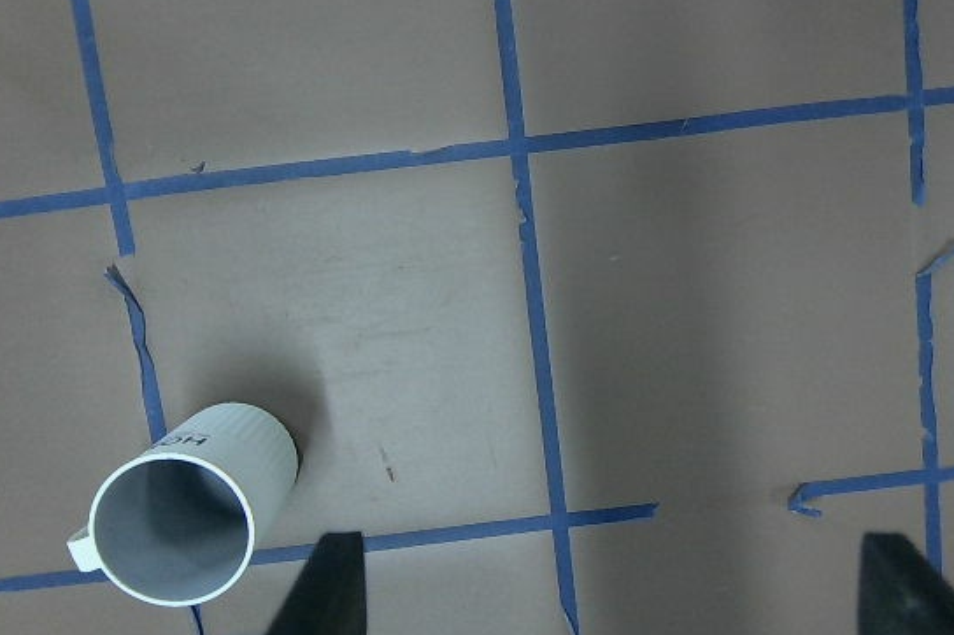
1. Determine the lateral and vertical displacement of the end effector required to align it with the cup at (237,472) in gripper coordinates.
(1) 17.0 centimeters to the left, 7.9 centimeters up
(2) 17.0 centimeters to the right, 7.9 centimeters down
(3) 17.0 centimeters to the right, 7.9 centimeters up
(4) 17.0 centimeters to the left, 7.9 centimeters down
(4)
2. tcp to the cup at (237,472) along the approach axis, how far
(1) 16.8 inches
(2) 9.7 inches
(2)
